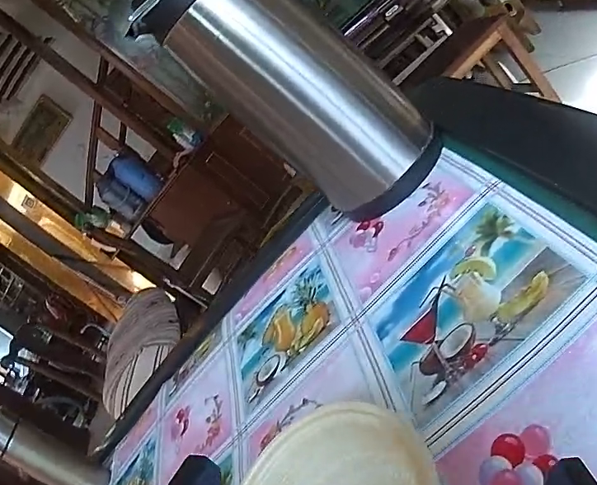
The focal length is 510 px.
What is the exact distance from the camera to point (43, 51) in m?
2.921

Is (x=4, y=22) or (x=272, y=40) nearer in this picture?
(x=272, y=40)

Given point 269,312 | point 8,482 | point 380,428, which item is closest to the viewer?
point 380,428

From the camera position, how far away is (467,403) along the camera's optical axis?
244mm

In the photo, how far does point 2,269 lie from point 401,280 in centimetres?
661.4

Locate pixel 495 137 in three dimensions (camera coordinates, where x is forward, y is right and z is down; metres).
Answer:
(0.393, 0.158, -0.091)

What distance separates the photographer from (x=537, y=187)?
0.317 metres

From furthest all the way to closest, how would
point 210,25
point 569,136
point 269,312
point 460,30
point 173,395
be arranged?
point 460,30 > point 173,395 > point 269,312 > point 210,25 > point 569,136

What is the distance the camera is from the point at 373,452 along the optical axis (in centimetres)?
23.5

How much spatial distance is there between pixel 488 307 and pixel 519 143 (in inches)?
5.96

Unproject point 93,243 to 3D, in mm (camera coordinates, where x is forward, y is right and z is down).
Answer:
(3257, -1392, -33)

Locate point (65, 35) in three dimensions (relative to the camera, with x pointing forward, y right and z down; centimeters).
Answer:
(307.6, -165.0, -148.3)

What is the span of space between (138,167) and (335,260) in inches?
114.78

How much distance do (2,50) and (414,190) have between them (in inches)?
204.81

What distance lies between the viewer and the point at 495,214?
332mm

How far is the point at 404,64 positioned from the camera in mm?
2121

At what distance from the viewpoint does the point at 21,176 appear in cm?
312.9

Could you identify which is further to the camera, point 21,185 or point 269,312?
point 21,185

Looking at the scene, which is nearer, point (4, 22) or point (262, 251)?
point (262, 251)

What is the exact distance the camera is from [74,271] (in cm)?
328.7

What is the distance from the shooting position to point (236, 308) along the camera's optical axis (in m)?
0.594

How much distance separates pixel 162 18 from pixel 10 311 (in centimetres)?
653.3

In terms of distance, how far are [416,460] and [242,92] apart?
34.9 cm
